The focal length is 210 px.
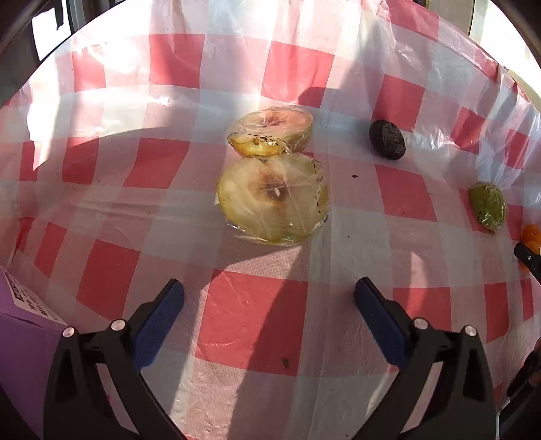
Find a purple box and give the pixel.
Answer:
(20, 325)

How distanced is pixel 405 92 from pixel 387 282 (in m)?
0.175

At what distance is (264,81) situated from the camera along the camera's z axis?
0.494 feet

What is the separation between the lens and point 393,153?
0.528ft

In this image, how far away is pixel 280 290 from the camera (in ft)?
0.374

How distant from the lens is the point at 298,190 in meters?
0.113

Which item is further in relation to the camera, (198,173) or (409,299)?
(198,173)

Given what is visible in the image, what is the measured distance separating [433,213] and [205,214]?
0.187 metres

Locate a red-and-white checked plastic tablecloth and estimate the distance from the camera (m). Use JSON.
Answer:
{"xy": [256, 325], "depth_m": 0.104}

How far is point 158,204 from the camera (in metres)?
0.146

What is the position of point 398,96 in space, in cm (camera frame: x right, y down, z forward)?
(12.5, -12.1, 14.5)

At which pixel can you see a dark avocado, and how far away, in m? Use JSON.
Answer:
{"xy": [387, 139], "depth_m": 0.157}

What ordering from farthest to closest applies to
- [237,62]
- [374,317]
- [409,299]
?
[237,62]
[409,299]
[374,317]

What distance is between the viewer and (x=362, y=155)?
17.1 cm

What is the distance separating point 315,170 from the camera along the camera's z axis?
0.119 metres

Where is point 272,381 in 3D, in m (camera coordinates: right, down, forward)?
(0.001, 0.084, 0.087)

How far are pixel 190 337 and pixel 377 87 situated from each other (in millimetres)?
242

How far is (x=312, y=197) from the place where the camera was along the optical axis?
0.110m

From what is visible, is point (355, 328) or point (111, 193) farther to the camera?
point (111, 193)

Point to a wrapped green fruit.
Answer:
(488, 205)

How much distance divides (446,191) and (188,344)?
0.253 metres
